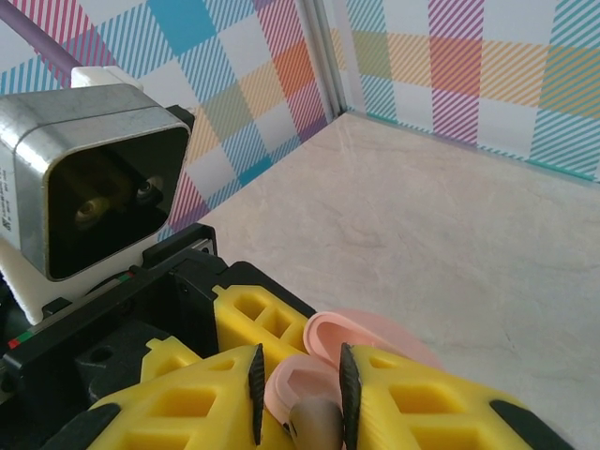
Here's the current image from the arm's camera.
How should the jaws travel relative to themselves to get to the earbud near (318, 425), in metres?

0.004 right, 0.015 down and 0.006 back

